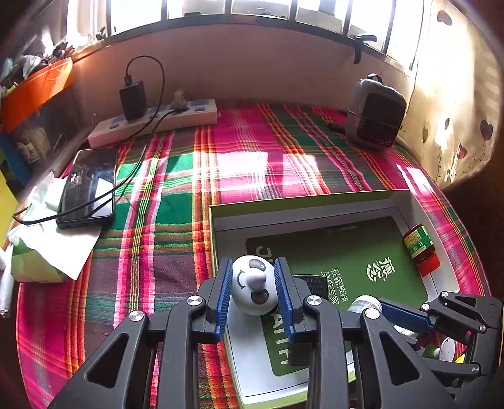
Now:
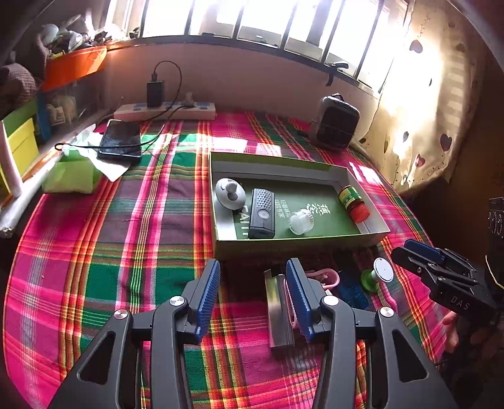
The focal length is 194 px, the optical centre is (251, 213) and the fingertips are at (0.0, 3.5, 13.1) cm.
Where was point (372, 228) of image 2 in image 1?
[439, 281]
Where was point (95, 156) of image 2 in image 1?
[54, 228]
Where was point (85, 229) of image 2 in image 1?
[69, 340]
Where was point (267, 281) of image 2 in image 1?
out of view
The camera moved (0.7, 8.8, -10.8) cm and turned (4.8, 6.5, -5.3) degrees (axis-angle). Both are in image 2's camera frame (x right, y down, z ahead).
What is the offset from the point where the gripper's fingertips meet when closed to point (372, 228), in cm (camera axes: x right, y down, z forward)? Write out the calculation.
In image 1: (439, 281)
Lens distortion: too large to triangulate
Estimated depth ~ 26.1 cm
Right of the camera ~ 18.9 cm
Down from the camera ~ 2.3 cm
Offset = (right, down, depth) - fingertips = (18.9, 2.3, 26.1) - (0.0, 3.5, 13.1) = (18.9, -1.2, 13.0) cm
If I closed now, would that point be between the fingertips? no
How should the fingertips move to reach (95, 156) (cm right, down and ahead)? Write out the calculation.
In image 1: (54, 228)
Lens distortion: too large to triangulate
Estimated depth ~ 19.6 cm
Right of the camera ~ -21.7 cm
Down from the camera ~ -8.0 cm
Offset = (right, down, depth) - fingertips = (-21.7, -8.0, 19.6) - (0.0, 3.5, 13.1) = (-21.7, -11.5, 6.5) cm
If I closed now, would that point be between the fingertips? no
